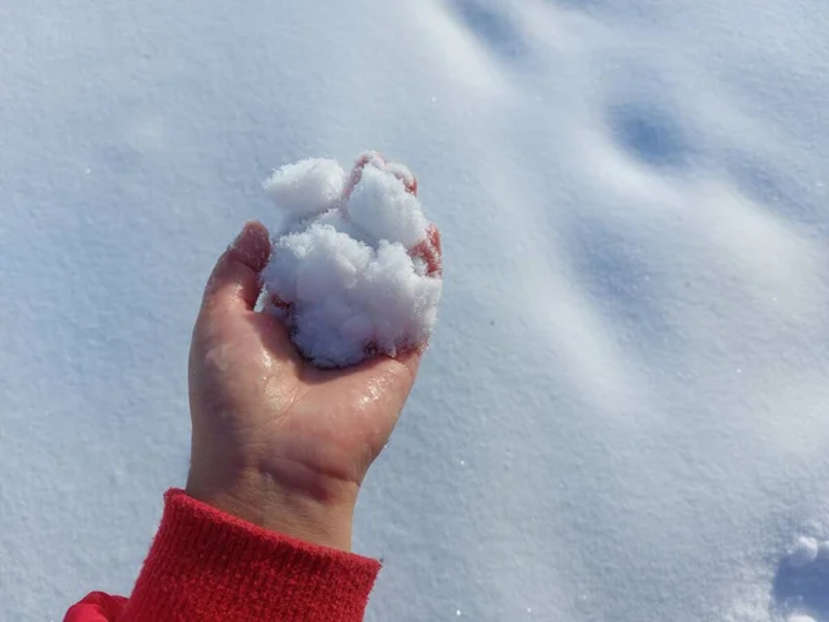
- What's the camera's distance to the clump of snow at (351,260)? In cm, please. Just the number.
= 40.0
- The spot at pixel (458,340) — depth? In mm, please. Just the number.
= 471
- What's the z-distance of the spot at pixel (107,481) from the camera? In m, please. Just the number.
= 0.430
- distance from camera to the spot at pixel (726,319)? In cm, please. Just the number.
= 49.0
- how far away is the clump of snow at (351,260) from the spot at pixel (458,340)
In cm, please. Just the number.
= 8.8
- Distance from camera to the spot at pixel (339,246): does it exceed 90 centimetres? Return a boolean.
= False
